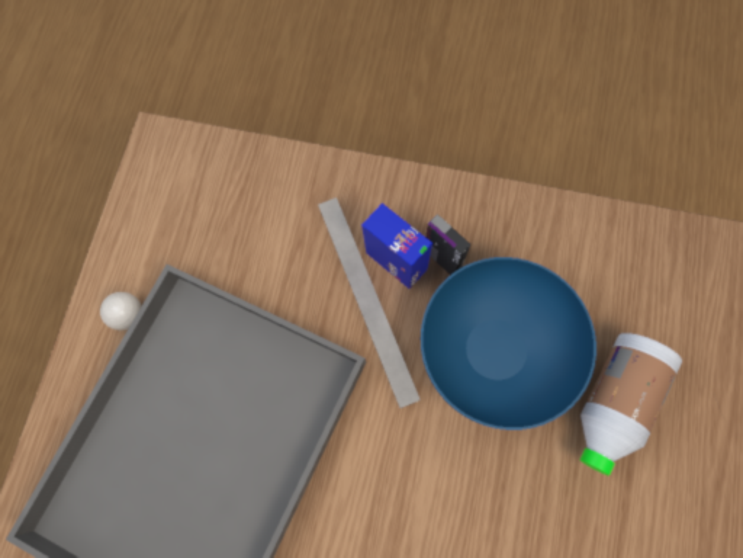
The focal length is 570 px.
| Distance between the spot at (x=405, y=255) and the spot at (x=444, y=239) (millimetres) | 44 |
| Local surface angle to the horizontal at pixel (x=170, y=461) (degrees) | 0 |
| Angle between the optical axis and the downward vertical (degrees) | 15 |
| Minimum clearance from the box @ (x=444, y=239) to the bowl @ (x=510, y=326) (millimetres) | 8 |
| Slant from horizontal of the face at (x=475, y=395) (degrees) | 37 |
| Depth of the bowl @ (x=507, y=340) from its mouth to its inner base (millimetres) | 64 |
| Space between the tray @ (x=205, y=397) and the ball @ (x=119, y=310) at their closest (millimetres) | 5 |
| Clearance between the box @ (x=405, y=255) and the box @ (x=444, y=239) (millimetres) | 13 |
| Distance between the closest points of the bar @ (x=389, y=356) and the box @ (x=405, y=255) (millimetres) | 8 |
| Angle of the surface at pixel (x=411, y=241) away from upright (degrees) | 90 |
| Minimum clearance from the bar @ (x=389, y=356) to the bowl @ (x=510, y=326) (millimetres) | 30 |
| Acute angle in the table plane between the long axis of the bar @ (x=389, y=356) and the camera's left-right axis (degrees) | 68 |
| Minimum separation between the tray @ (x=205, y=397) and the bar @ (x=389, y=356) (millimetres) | 15 |
